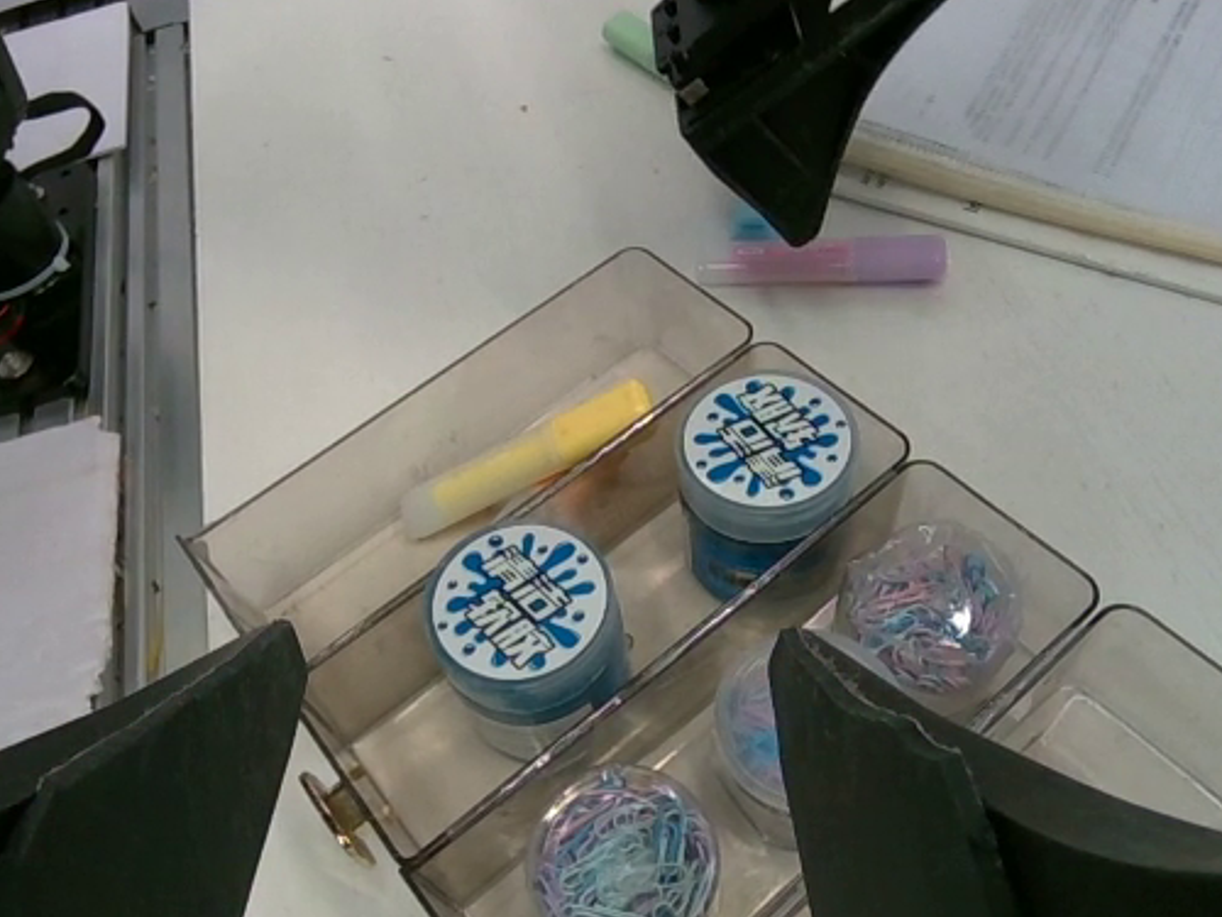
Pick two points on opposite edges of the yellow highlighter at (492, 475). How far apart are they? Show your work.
Physical span ~ 11.9 cm
Opposite edges: (405, 519), (650, 397)
Span in pixels = sqrt((650 - 405)**2 + (519 - 397)**2) = 274 px
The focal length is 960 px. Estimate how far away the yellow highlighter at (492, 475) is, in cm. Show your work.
Distance = focal length * physical span / span in pixels = 960 * 11.9 / 274 = 41.7 cm
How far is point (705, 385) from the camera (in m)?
0.370
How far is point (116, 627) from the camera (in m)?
0.428
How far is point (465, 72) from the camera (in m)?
0.609
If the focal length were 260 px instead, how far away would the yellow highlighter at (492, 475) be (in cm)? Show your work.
Distance = focal length * physical span / span in pixels = 260 * 11.9 / 274 = 11.3 cm
